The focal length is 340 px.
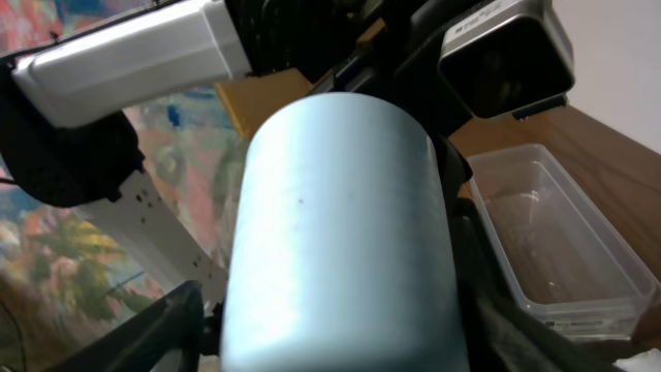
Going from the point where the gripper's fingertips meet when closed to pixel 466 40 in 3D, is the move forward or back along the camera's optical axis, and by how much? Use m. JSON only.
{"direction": "forward", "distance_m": 0.043}

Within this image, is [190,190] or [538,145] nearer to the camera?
[538,145]

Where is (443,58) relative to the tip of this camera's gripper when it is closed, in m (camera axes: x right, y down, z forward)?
(0.050, -0.089, 0.048)

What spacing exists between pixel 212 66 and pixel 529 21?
7.19 inches

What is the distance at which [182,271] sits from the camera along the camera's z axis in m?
0.387

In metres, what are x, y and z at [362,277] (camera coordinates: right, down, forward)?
(0.007, 0.019, 0.070)

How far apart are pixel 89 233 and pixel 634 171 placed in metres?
1.471

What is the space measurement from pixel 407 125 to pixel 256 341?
0.236ft

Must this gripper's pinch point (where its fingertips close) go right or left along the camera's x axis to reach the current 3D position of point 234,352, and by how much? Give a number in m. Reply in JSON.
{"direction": "left", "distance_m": 0.019}

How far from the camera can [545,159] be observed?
0.562 m

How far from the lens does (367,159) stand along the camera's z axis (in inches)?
3.47

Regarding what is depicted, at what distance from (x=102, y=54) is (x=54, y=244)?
1261 millimetres

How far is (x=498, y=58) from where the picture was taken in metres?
0.136

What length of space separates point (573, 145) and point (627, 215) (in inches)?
8.47

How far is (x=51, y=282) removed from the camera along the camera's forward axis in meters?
1.239

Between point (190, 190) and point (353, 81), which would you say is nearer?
point (353, 81)

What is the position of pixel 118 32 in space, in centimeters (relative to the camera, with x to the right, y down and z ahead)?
(-13.6, -9.8, 21.5)

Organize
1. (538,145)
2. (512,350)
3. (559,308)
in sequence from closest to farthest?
(512,350), (559,308), (538,145)

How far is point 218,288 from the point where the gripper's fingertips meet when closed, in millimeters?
393

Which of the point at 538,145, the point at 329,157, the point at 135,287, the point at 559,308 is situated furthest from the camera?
the point at 135,287

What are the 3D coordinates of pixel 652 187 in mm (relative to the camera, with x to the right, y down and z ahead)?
(535, 5, 547)

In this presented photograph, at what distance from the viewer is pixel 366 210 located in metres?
0.079

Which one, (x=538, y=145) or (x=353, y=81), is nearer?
(x=353, y=81)

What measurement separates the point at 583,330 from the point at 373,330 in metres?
0.441

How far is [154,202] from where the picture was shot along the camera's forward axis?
36.5 centimetres

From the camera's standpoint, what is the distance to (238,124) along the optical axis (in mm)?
917

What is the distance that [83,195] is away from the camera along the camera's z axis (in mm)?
280
